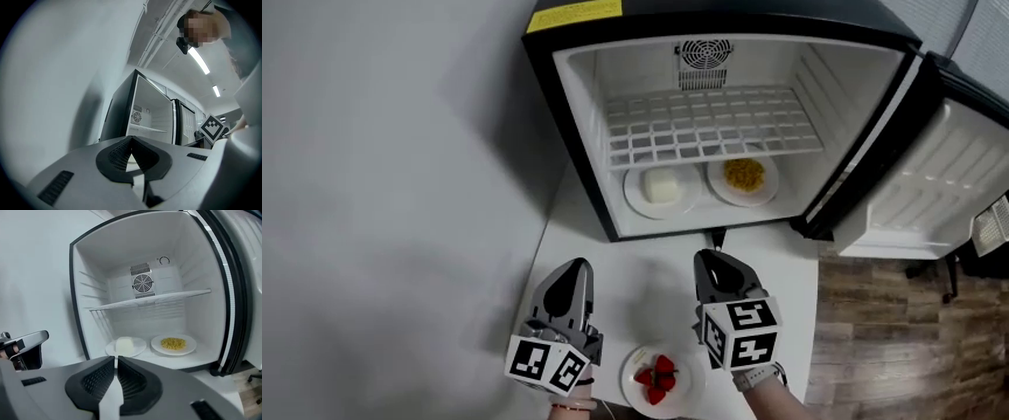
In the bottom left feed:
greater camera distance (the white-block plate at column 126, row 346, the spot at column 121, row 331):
The spot at column 121, row 331.
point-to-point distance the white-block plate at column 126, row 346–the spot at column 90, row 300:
0.199 metres.
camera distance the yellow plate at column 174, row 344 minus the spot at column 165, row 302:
-0.109 metres.
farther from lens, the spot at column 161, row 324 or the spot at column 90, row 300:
The spot at column 161, row 324.
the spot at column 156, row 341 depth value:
0.287 metres.
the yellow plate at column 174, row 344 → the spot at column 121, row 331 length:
0.249 metres.
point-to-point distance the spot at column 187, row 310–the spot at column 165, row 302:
0.105 metres.
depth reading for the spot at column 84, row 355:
0.331 metres.
